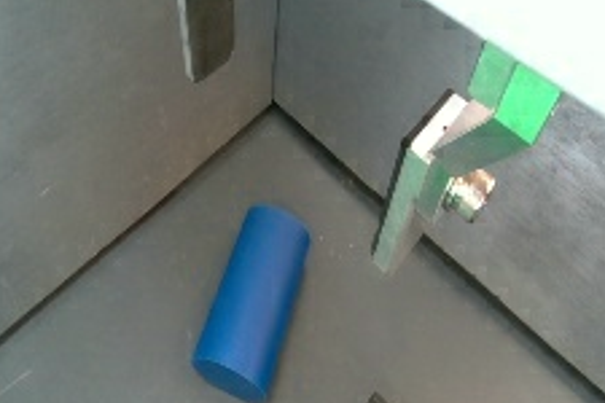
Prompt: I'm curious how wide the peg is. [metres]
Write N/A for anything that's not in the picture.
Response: 0.051

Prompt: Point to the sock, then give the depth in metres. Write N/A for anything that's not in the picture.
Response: N/A

